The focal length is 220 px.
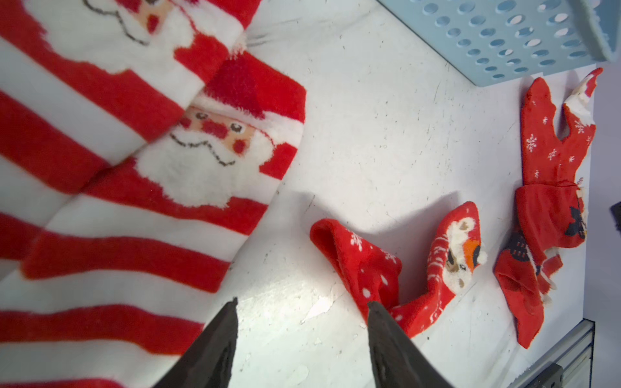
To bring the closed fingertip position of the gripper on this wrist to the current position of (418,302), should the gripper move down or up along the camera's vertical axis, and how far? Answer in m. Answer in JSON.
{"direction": "down", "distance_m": 0.022}

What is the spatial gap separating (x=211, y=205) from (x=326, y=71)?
106 mm

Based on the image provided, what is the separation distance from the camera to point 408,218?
0.600ft

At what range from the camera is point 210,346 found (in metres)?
0.068

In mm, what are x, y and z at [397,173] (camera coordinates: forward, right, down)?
(175, 73, -14)

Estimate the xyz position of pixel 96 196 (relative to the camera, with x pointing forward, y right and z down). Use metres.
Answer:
(0.081, -0.078, 0.002)

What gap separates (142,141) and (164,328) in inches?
3.12

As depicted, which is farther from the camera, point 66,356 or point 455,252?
point 455,252

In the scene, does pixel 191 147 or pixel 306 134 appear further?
pixel 306 134

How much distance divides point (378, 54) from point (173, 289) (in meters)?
0.189

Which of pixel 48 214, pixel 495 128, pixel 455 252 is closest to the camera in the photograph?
pixel 48 214

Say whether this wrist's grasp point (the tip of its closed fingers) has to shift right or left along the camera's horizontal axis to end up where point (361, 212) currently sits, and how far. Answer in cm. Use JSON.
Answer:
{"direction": "right", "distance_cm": 4.0}

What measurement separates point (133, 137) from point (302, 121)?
3.12 inches

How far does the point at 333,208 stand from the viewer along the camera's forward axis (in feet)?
0.486

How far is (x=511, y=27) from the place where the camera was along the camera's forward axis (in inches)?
5.89

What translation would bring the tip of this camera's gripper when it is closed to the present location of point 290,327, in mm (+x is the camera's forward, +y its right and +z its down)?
(41, -10, 29)

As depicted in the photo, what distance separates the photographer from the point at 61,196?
0.076m

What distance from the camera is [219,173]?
0.330 feet

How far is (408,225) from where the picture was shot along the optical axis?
183 millimetres

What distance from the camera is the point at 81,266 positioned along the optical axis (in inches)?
3.21

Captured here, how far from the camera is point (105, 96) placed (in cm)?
8.3

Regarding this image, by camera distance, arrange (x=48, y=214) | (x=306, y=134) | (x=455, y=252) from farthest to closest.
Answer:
(x=455, y=252)
(x=306, y=134)
(x=48, y=214)

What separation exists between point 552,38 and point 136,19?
0.824 ft

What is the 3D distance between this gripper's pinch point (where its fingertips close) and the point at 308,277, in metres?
0.046

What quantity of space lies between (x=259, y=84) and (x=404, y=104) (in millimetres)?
122

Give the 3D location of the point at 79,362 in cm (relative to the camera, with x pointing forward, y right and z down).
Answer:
(8.8, -9.2, 6.5)
